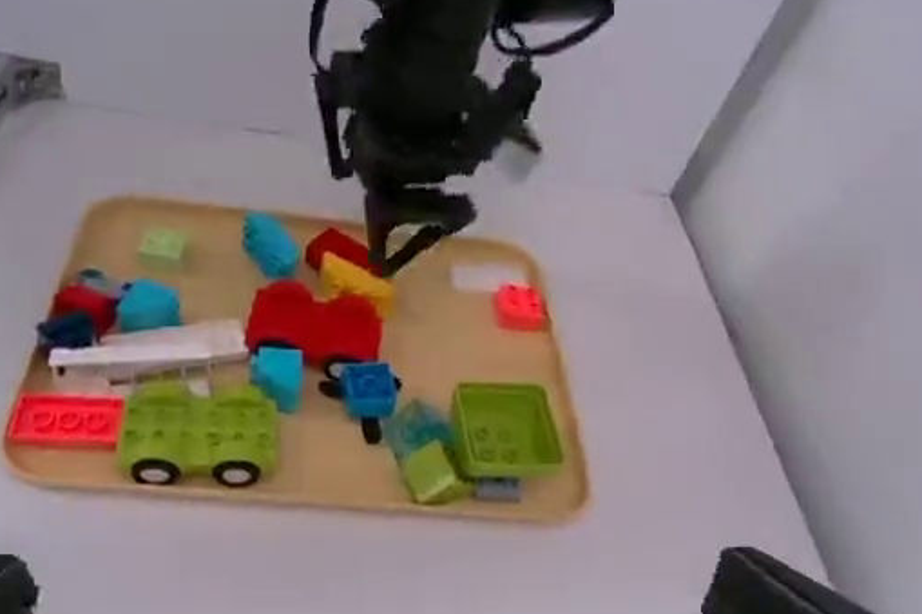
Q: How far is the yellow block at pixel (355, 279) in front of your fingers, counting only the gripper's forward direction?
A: Estimated 0.431 metres.
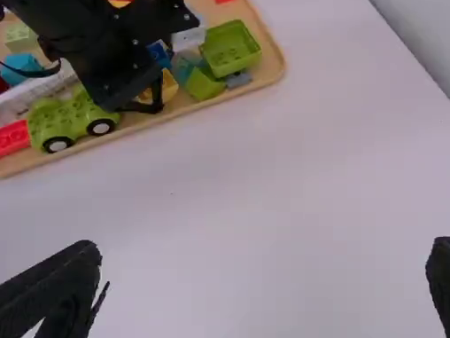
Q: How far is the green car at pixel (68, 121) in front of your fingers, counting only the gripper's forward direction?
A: Estimated 0.275 metres.
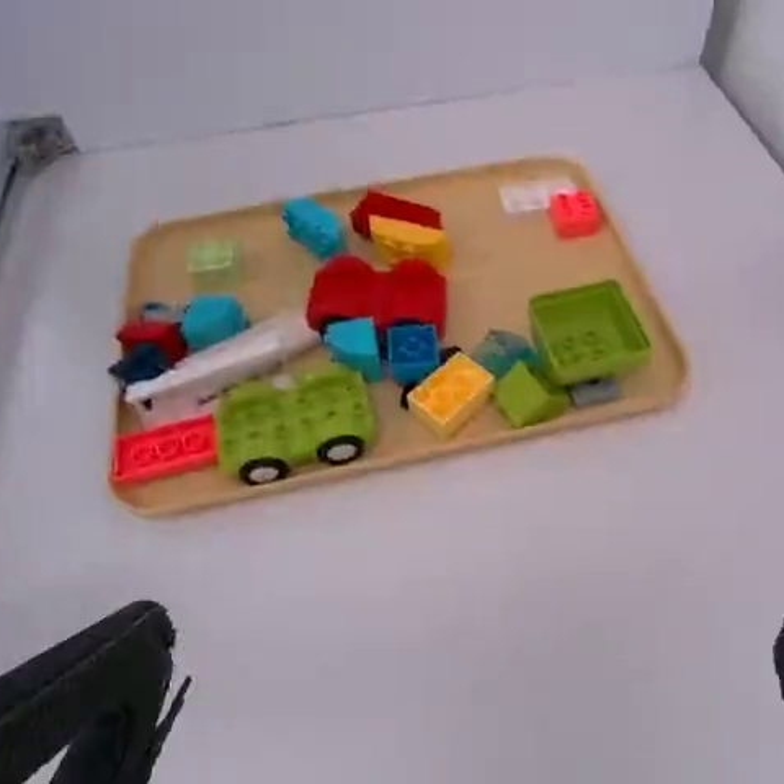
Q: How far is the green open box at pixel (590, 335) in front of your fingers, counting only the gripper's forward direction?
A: Estimated 0.334 metres.
